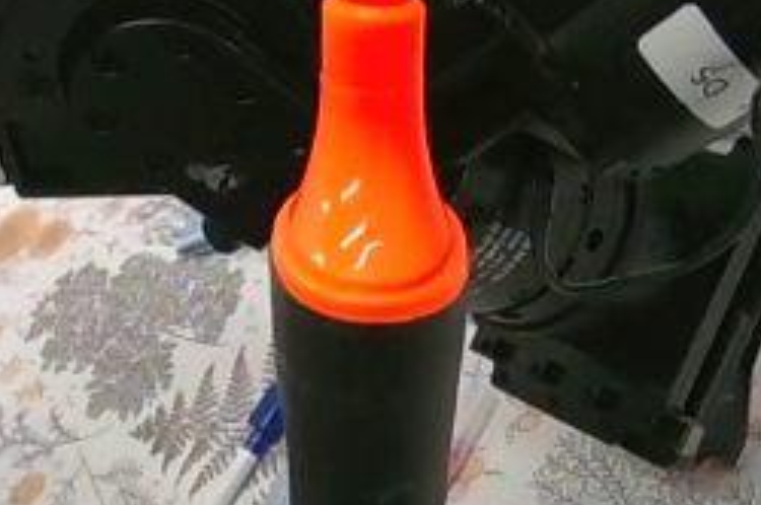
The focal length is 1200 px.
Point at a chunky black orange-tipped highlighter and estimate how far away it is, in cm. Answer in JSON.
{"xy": [372, 257], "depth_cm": 9.1}
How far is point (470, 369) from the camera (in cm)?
49.6
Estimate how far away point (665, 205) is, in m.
0.311
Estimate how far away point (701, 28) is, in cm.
22.1
